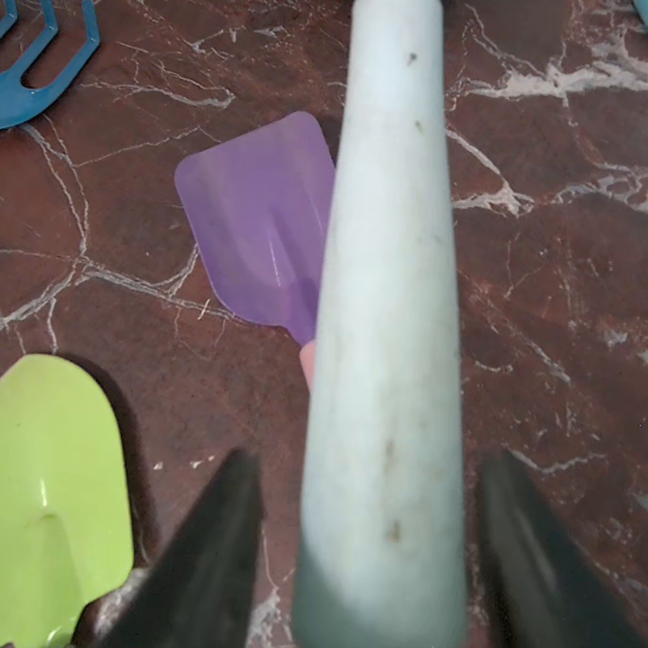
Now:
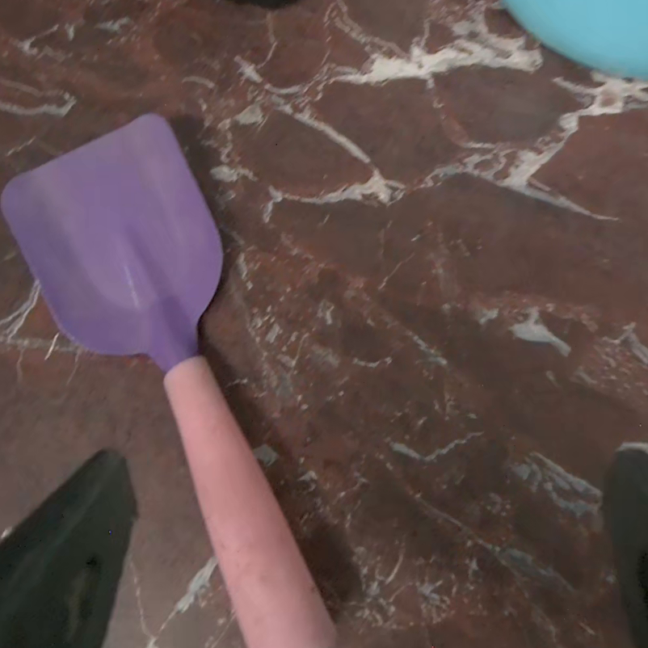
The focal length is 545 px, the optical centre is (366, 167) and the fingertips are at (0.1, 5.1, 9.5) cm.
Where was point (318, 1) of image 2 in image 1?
[457, 17]
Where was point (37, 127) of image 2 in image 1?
[202, 117]
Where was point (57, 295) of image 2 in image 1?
[214, 264]
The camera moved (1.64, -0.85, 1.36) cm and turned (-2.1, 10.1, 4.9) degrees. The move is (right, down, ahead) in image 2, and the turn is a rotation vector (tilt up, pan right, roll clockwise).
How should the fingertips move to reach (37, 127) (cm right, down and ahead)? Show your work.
In image 1: (202, 117)
Lens distortion: small
With the camera's turn undone = (202, 117) rotated by (2.1, -10.1, -4.9) degrees = (84, 112)
Disparity in x = 84 - 37 = 47 px
Pixels from centre = 84 - 366 = -282 px
Depth = (focal length · move right - pixels from centre · move ahead) / disparity = (545 · 1.64 - (-282) · 1.36) / 47 = (893.8 - (-383.52)) / 47 = 1277.32 / 47 = 27.2 cm
Right of the camera = (x - centre x) · depth / focal length = (37 - 366) · 27.2 / 545 = -16.4 cm
Down from the camera = (y - centre y) · depth / focal length = (127 - 167) · 27.2 / 545 = -2.0 cm
From the fingertips = (right, down, depth) - fingertips = (-16.4, -2.0, 27.2) - (0.1, 5.1, 9.5) = (-16.5, -7.1, 17.7) cm
Would closing now pinch that exact spot? no
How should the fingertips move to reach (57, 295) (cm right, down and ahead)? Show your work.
In image 1: (214, 264)
Lens distortion: small
With the camera's turn undone = (214, 264) rotated by (2.1, -10.1, -4.9) degrees = (114, 267)
Disparity in x = 114 - 57 = 57 px
Pixels from centre = 114 - 366 = -252 px
Depth = (focal length · move right - pixels from centre · move ahead) / disparity = (545 · 1.64 - (-252) · 1.36) / 57 = (893.8 - (-342.72)) / 57 = 1236.52 / 57 = 21.7 cm
Right of the camera ≈ -12.2 cm
Down from the camera ≈ 4.8 cm
From the fingertips = (right, down, depth) - fingertips = (-12.2, 4.8, 21.7) - (0.1, 5.1, 9.5) = (-12.3, -0.3, 12.2) cm
Would closing now pinch that exact spot? no
